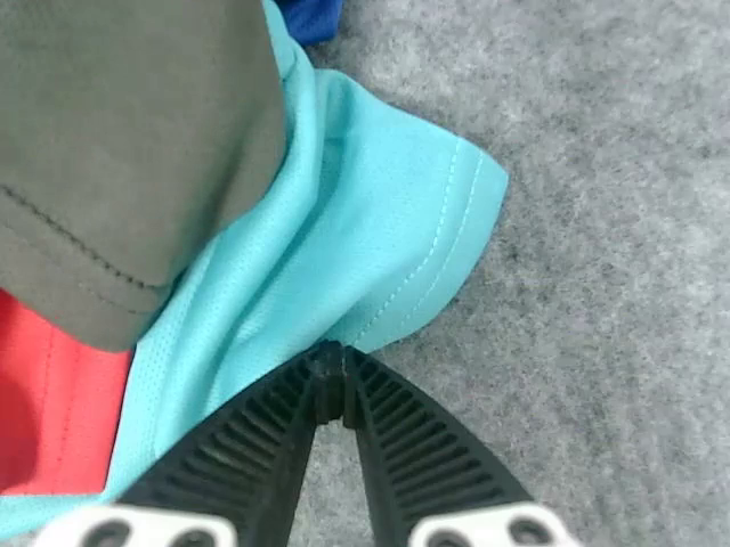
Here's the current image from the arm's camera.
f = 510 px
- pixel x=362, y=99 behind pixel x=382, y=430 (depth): 3 centimetres.
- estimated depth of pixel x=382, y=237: 12 centimetres.
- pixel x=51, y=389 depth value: 11 centimetres.
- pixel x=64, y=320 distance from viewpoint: 10 centimetres.
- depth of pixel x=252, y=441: 9 centimetres.
